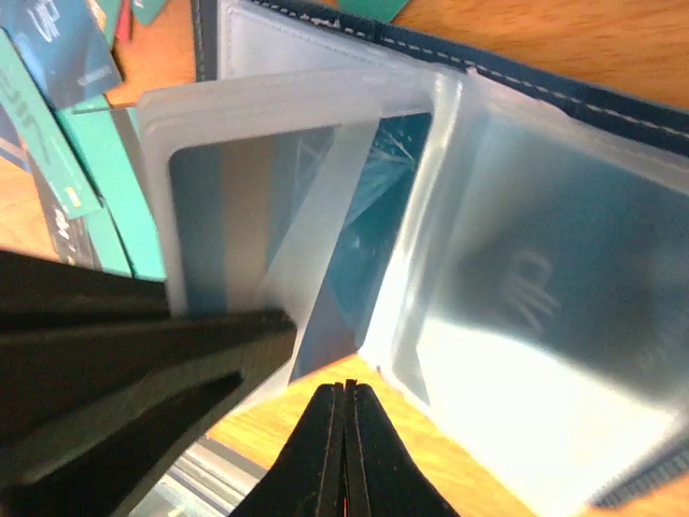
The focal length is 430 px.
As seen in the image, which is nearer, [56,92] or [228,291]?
[228,291]

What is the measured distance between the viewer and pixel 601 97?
2.78 inches

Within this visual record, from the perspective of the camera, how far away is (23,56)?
0.183 metres

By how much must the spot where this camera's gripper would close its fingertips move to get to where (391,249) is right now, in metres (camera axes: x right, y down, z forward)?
(0.012, -0.035, 0.014)

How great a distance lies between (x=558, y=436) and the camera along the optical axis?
3.92 inches

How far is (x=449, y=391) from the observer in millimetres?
116

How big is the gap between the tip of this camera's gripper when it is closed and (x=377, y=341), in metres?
0.037

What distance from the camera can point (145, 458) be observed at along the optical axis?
89 mm

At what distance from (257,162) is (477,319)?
62 millimetres

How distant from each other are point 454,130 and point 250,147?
0.042 m

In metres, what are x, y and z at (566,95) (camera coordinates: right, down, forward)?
(0.039, -0.028, 0.073)

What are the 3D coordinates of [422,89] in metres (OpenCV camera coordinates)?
(0.016, -0.032, 0.081)

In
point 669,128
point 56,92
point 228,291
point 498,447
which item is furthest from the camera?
point 56,92

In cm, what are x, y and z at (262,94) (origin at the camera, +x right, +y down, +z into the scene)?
(-1.2, -2.5, 6.6)

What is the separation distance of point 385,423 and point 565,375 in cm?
4.4

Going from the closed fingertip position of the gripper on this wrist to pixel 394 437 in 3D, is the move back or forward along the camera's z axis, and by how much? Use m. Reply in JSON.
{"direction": "back", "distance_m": 0.028}

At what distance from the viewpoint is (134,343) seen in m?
0.072

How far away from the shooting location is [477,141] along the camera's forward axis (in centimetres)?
8.2

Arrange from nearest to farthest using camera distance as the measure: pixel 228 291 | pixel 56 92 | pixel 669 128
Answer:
1. pixel 669 128
2. pixel 228 291
3. pixel 56 92

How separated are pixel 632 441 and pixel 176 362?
0.305ft

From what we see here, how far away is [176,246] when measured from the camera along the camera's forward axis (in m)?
0.070

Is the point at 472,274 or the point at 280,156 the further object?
the point at 472,274

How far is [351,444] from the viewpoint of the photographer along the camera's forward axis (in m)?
0.067

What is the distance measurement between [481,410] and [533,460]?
0.018 metres

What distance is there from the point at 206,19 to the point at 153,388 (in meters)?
0.101

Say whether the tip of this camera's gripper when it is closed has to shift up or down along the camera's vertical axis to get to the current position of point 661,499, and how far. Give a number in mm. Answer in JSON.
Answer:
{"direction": "down", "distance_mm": 29}

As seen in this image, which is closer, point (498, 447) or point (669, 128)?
point (669, 128)
